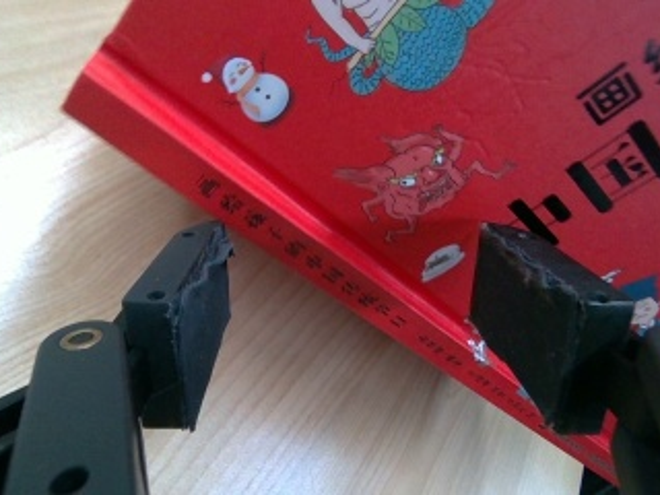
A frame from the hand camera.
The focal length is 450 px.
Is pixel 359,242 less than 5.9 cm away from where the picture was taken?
nope

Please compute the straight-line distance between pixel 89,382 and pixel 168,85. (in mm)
73 mm

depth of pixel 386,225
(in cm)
12.9 cm

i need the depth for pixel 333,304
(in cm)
22.4 cm

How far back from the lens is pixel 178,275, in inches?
3.1 in

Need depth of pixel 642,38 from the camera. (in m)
0.098 m

